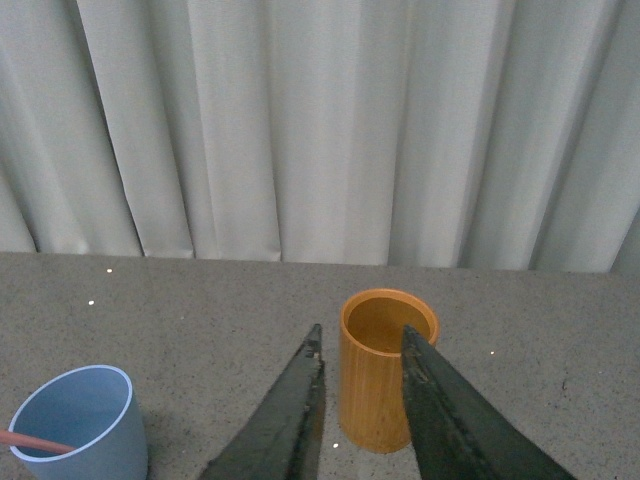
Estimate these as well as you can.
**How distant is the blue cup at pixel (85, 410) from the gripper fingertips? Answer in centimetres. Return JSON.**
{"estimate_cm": 32.8}

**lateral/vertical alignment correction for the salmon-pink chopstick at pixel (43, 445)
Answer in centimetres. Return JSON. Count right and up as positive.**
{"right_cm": -20.4, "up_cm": -19.3}

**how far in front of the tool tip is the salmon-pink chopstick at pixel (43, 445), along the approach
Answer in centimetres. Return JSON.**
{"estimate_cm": 9.4}

